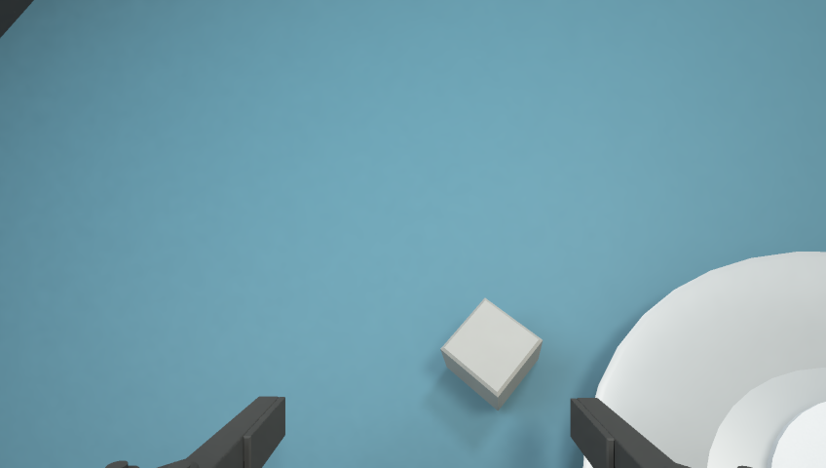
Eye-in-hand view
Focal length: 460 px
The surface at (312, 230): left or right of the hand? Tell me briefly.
Left.
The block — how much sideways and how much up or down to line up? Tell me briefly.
About 27 mm to the right and 16 mm up.
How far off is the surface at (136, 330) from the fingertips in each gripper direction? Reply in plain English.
To get to the surface at (136, 330): 162 mm to the left, 12 mm up and 91 mm forward.
